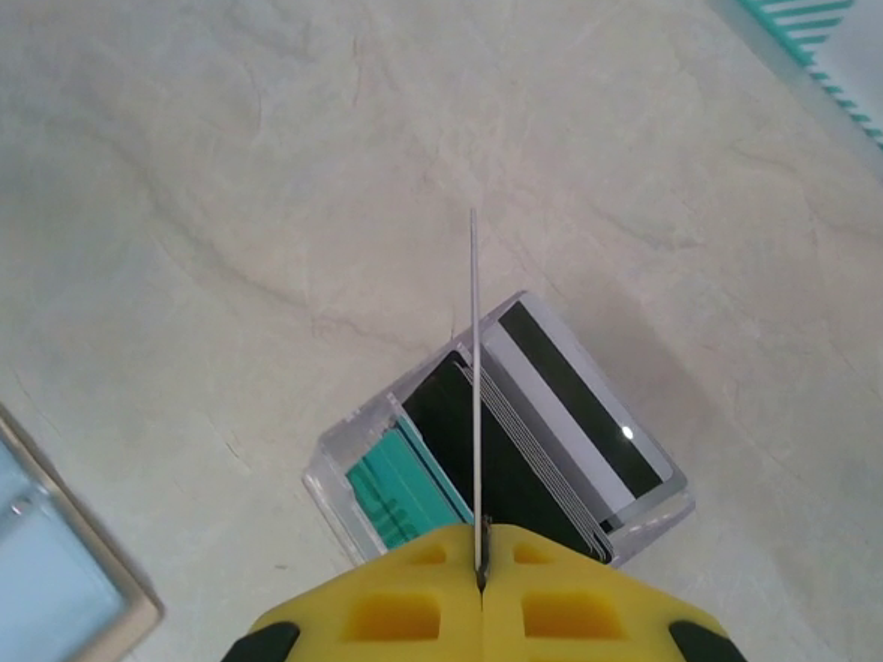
The approach depth from the fingertips to the teal card at (393, 495) is about 4.5 inches.
To be level with the thin card at (528, 427), the gripper must still advance 4.5 inches.
Measured against the claw, the thin card at (528, 427) lies right.
